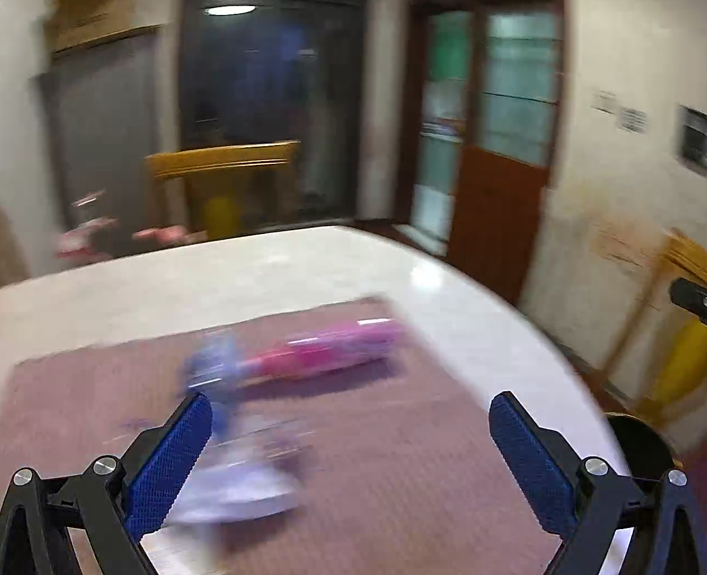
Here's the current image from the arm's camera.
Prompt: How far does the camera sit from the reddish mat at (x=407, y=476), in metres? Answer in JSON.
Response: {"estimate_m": 0.276}

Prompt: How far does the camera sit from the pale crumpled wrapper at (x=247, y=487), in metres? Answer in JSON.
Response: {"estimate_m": 0.223}

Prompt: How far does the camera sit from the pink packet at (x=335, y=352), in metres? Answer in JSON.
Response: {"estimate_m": 0.365}

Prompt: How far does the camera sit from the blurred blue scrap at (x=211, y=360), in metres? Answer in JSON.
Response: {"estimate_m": 0.304}

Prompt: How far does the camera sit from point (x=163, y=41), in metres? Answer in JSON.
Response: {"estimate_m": 1.620}

